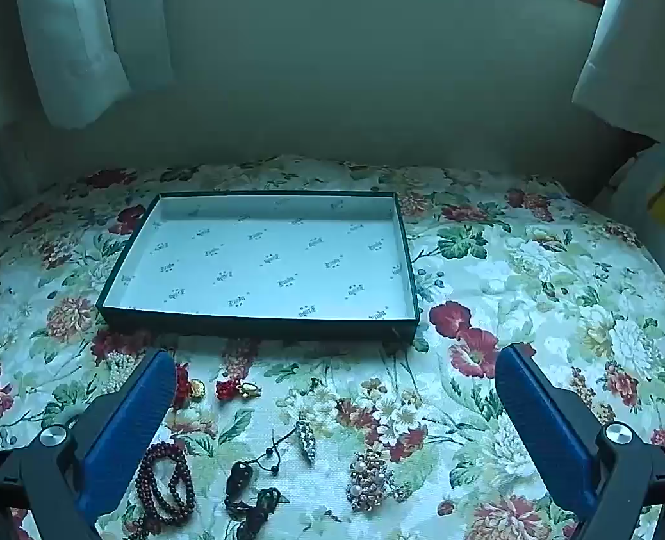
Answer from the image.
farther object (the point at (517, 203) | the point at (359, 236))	the point at (517, 203)
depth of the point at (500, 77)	60 cm
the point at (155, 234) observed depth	49 cm
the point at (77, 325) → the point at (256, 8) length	54 cm
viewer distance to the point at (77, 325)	38 cm
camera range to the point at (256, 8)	52 cm
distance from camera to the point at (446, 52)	58 cm
